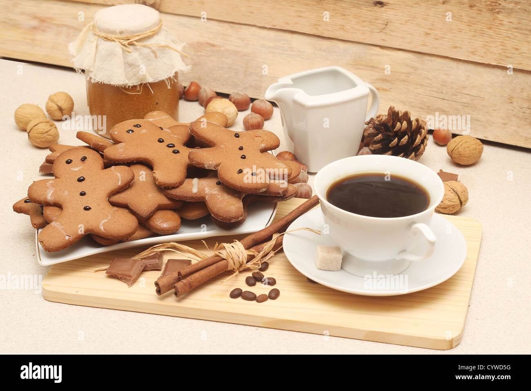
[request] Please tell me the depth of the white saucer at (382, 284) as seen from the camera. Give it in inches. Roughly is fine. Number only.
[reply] 25
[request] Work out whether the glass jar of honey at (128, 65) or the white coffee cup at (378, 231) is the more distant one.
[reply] glass jar of honey
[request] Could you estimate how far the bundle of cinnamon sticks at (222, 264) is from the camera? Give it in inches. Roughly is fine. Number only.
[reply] 27
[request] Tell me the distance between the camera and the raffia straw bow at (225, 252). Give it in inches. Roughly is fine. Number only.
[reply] 27
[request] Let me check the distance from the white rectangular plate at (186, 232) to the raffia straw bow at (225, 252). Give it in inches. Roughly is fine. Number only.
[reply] 2
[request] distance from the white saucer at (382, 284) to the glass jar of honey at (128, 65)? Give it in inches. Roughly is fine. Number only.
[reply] 14
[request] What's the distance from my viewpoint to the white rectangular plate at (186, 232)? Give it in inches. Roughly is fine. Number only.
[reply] 28
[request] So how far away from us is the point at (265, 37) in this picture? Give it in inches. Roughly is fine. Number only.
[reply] 39
